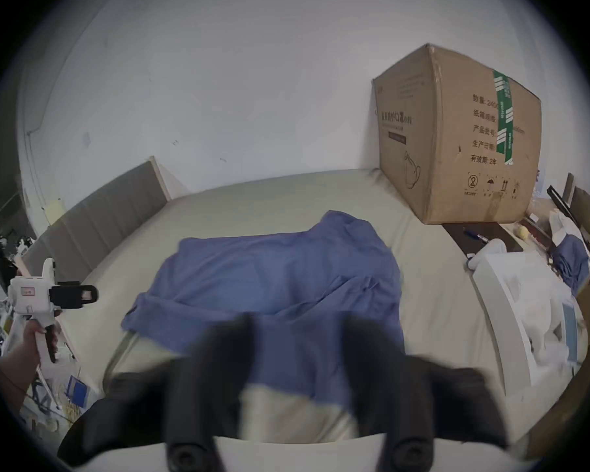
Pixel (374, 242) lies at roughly 40.8 centimeters from the camera.
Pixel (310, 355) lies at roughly 23.6 centimeters from the camera.
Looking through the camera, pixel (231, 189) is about 104.0 centimeters away.
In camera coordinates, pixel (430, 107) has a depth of 30.3 centimeters.
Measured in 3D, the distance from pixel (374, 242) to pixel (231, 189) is 89.3 centimeters.
